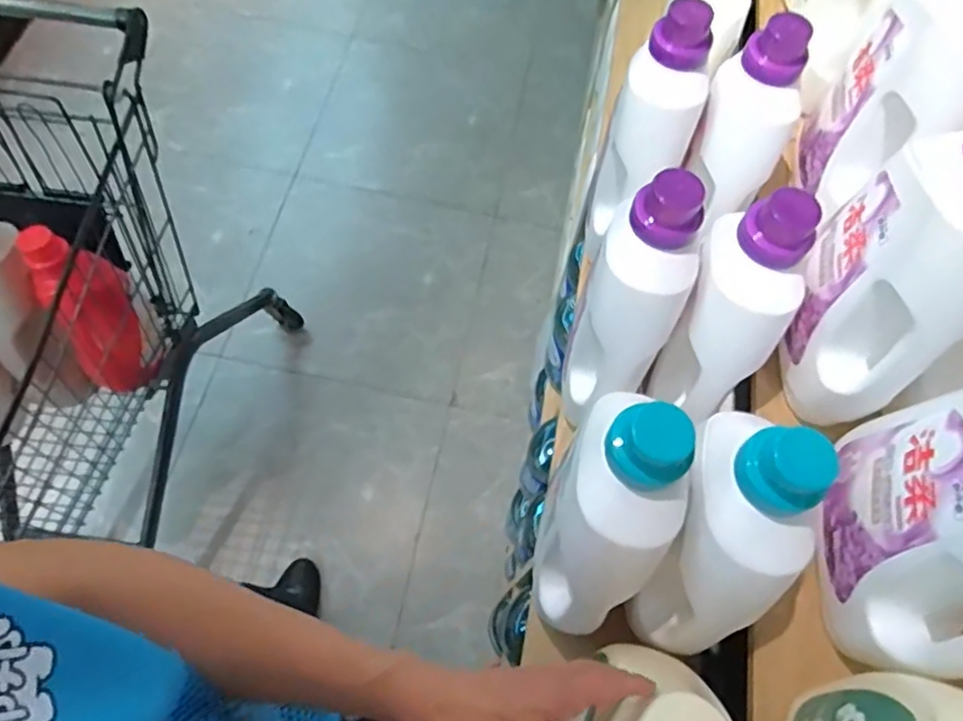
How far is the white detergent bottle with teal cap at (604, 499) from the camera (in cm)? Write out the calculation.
Opposite edges: (667, 402), (559, 631)
Real span ≈ 22.9 cm
Apparent span = √((667 - 559)² + (631 - 402)²) = 253 px
Focal length ≈ 630 px
Distance = focal length · real span / apparent span = 630 · 22.9 / 253 = 57.0 cm
